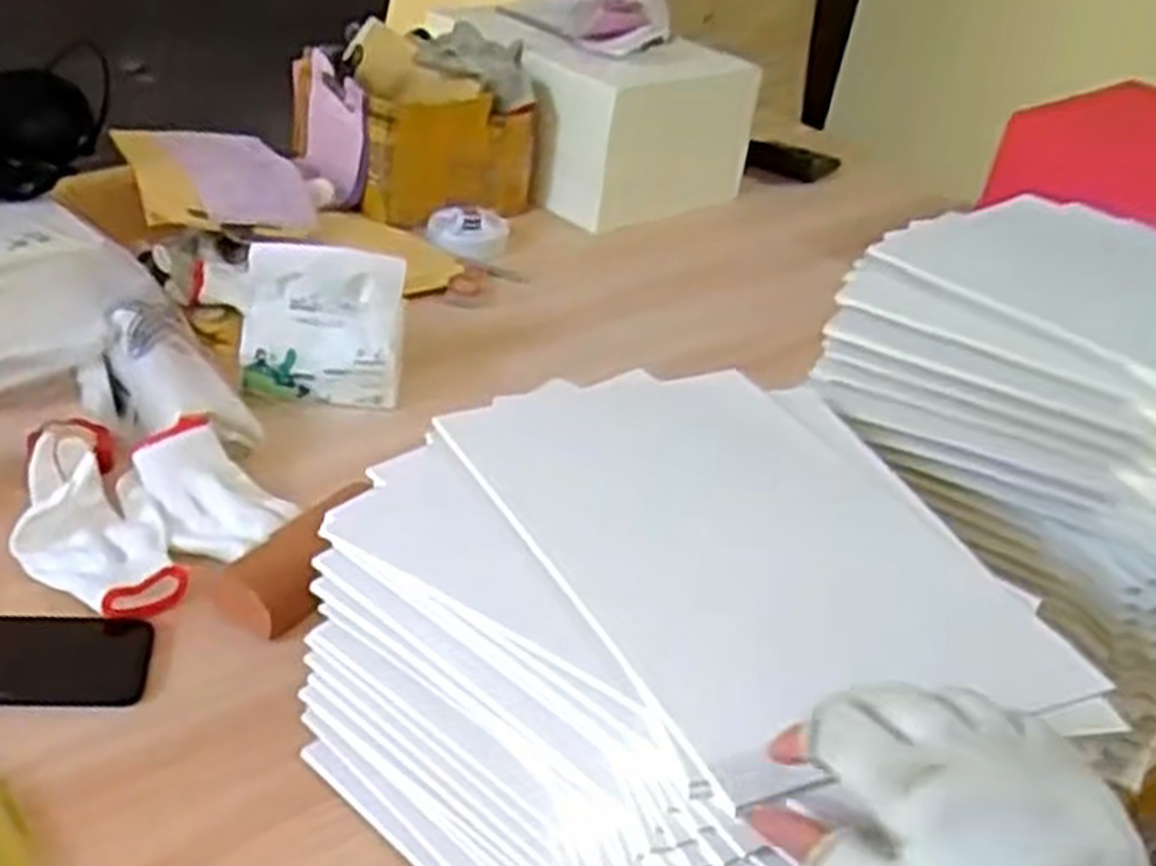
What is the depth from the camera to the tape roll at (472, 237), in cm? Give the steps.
Edges: (426, 223), (508, 241)
Real span across the line of sight ≈ 9.6 cm
Apparent span = √((508 - 426)² + (241 - 223)²) = 84 px
Focal length ≈ 1150 px
Distance = focal length × real span / apparent span = 1150 × 9.6 / 84 = 131.4 cm
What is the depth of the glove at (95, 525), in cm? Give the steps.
Edges: (38, 427), (151, 617)
Real span across the line of sight ≈ 16.5 cm
Apparent span = √((151 - 38)² + (617 - 427)²) = 221 px
Distance = focal length × real span / apparent span = 1150 × 16.5 / 221 = 85.9 cm
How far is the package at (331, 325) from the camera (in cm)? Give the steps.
Edges: (241, 325), (403, 325)
Real span across the line of sight ≈ 14.4 cm
Apparent span = 403 - 241 = 162 px
Distance = focal length × real span / apparent span = 1150 × 14.4 / 162 = 102.2 cm
